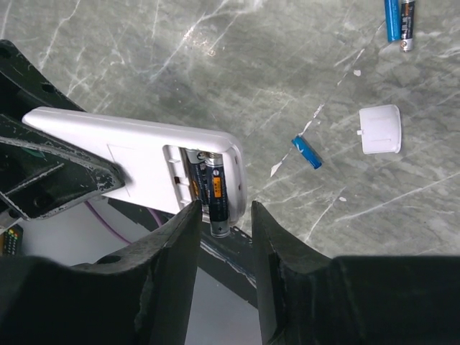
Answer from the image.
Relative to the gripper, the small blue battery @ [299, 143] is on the right.
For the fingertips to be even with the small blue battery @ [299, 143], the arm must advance 145 mm.
